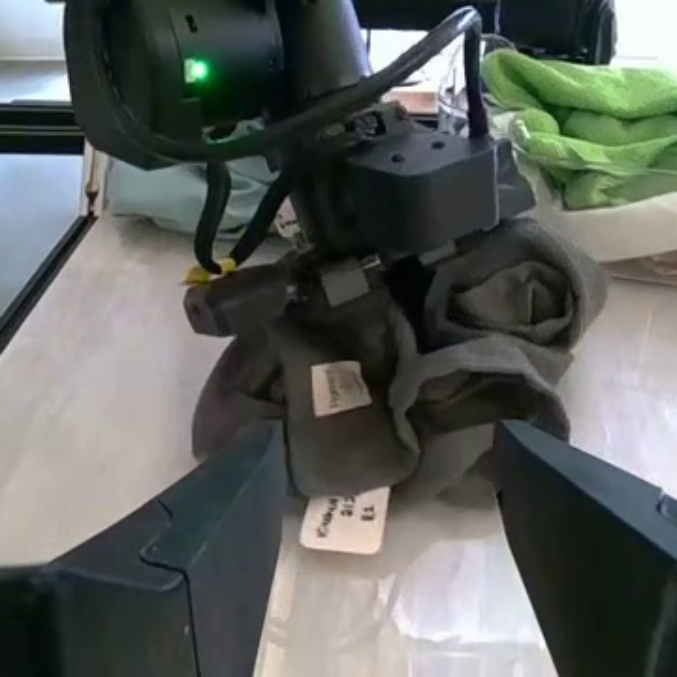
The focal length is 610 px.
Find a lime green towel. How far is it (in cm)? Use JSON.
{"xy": [634, 138], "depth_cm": 39.7}
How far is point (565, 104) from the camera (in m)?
0.411
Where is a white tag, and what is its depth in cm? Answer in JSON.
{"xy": [337, 382], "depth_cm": 26.9}
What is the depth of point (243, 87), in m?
0.218
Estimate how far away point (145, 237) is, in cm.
44.8
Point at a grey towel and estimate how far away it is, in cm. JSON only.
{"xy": [518, 292], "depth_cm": 28.9}
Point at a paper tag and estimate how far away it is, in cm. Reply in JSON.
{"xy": [346, 518], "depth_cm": 27.1}
